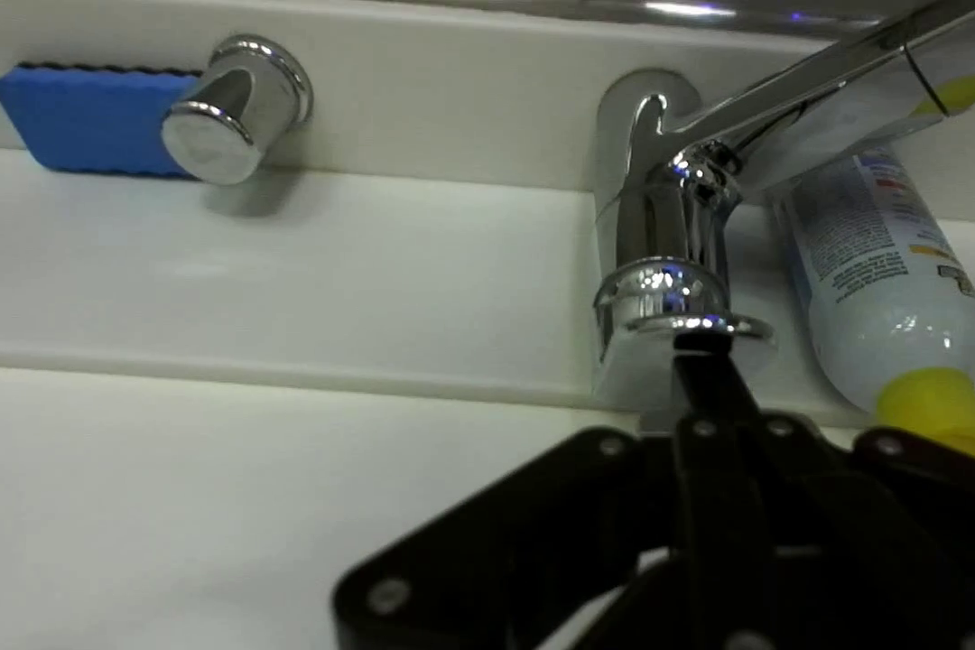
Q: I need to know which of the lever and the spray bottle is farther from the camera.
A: The spray bottle lies farther out.
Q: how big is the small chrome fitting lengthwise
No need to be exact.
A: Roughly 82 mm at its longest.
